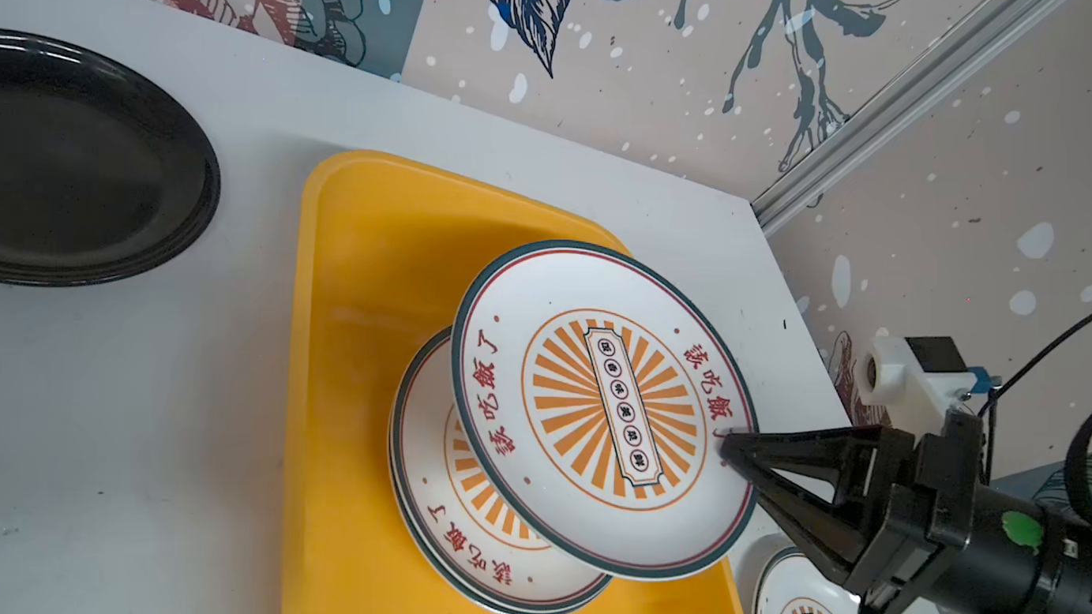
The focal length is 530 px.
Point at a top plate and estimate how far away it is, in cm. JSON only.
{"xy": [598, 382], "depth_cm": 28.4}
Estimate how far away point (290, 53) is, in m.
0.41
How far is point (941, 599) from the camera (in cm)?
23.7
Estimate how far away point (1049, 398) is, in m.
0.55
